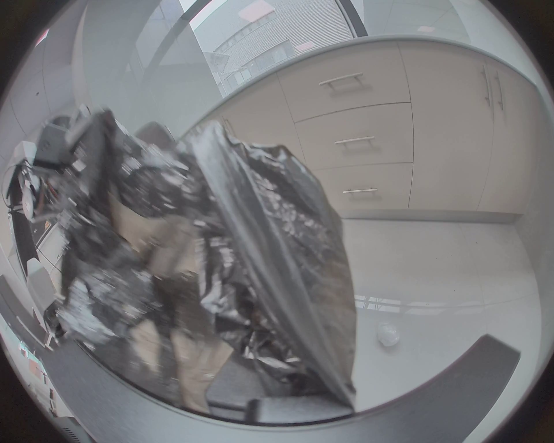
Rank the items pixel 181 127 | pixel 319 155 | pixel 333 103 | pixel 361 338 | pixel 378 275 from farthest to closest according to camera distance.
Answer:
pixel 181 127, pixel 319 155, pixel 378 275, pixel 333 103, pixel 361 338

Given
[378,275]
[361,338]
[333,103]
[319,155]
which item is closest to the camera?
[361,338]

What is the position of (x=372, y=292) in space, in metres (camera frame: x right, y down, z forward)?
(0.352, 0.264, 0.465)

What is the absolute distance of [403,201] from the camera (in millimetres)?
537

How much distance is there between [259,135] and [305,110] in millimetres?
253

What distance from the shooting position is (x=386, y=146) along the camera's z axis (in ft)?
1.455

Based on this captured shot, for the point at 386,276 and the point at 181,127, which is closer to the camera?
the point at 386,276

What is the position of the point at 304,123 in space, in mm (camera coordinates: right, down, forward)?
(111, -395, 531)

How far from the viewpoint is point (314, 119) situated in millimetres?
506

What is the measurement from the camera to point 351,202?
2.221 feet

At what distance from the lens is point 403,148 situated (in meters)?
0.412

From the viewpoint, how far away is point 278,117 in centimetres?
55.7

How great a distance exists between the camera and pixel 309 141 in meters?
0.576

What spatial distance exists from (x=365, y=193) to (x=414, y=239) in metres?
0.322

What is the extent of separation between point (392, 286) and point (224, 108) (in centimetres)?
108.2

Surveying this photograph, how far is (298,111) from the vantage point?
0.507 m

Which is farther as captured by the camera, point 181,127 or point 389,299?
point 181,127

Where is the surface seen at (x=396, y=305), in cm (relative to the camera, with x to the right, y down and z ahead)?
(41.2, 29.2, 38.8)

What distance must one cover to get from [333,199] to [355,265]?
0.331 m

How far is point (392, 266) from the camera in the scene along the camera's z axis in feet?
1.657

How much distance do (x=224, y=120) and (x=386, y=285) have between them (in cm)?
105.4

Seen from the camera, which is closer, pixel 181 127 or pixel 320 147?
pixel 320 147

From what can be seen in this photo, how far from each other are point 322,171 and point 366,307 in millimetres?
578
